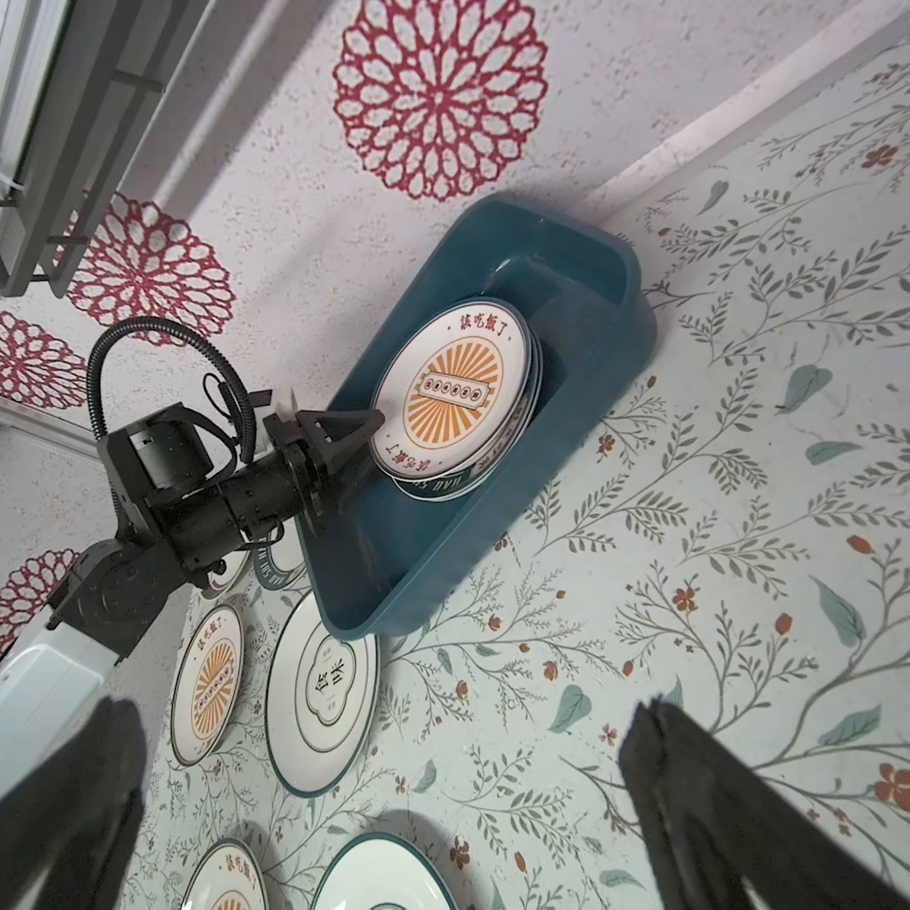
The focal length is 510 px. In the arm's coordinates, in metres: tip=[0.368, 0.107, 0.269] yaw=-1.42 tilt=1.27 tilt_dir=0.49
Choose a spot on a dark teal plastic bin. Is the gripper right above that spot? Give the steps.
Dark teal plastic bin: at (388, 557)
Going straight down, the gripper lands at: (802, 801)
Offset right in the image ≈ -0.262 m
Offset up in the image ≈ 0.202 m
Image right, in the arm's axes = (cos(yaw), sin(yaw)) = (cos(-1.42), sin(-1.42)) = (0.150, -0.989)
Image up, in the arm's axes = (-sin(yaw), cos(yaw)) = (0.989, 0.150)
Move = offset right × image right + offset up × image up = -0.262 × (0.150, -0.989) + 0.202 × (0.989, 0.150) = (0.160, 0.289) m
New position = tip + move = (0.368, 0.107) + (0.160, 0.289) = (0.528, 0.396) m
Length of the move = √(0.160² + 0.289²) = 0.330 m
Lined up (within 0.02 m)? 0.330 ≥ 0.02, so no
